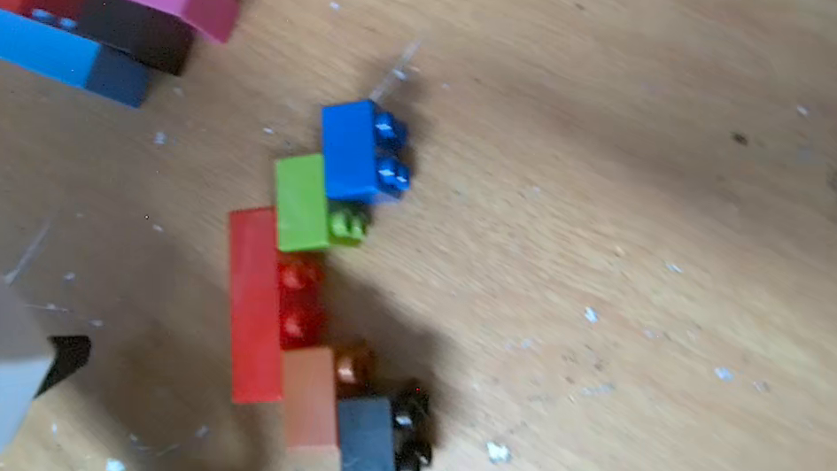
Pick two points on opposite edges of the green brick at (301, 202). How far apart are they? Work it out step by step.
Real size ≈ 3.2 cm
Edge pixels: (300, 157), (304, 249)
Size in the image = √((304 - 300)² + (249 - 157)²) = 92 px
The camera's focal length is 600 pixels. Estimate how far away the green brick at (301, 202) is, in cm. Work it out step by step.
Depth = focal length × real size / size in the image = 600 × 3.2 / 92 = 20.9 cm
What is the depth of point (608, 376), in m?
0.212
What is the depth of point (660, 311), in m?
0.212
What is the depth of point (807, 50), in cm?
21.4
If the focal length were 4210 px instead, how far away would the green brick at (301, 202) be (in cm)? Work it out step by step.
Depth = focal length × real size / size in the image = 4210 × 3.2 / 92 = 146.4 cm
